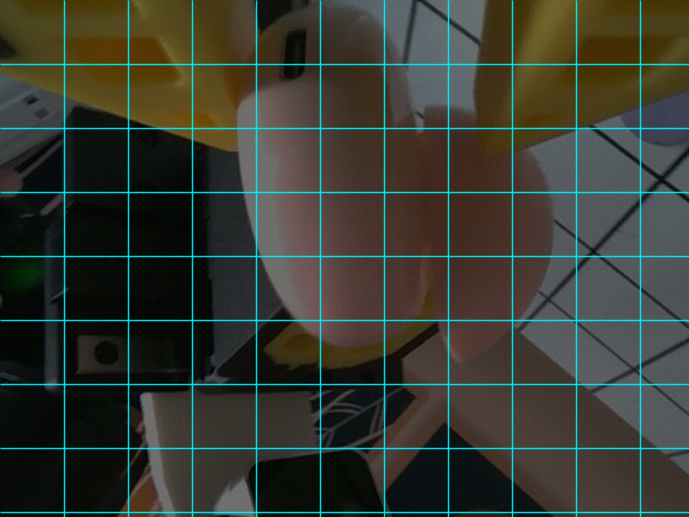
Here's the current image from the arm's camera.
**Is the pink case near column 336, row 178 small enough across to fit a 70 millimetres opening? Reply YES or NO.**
YES

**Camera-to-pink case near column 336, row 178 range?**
72 millimetres

